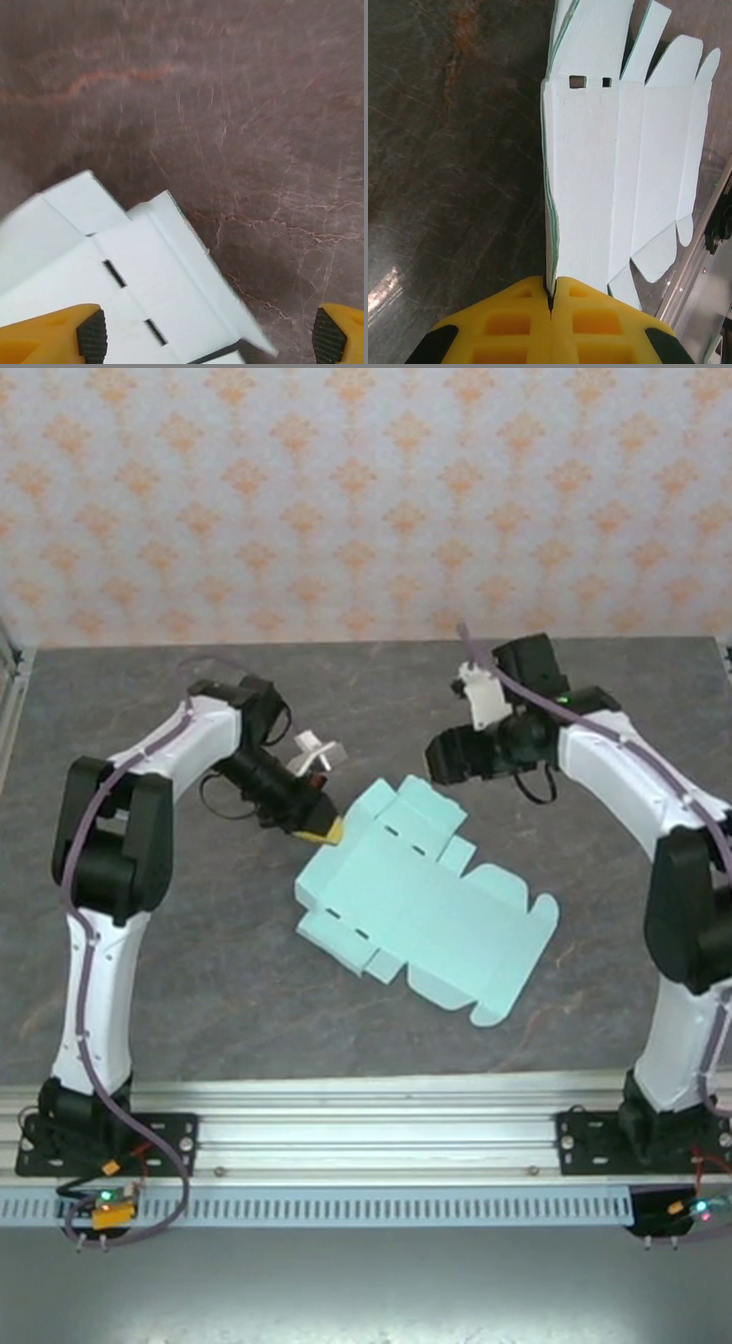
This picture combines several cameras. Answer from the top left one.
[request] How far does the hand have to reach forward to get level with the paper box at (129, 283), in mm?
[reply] Approximately 89 mm.
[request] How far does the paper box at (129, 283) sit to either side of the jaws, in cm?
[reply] 4.8 cm to the left.
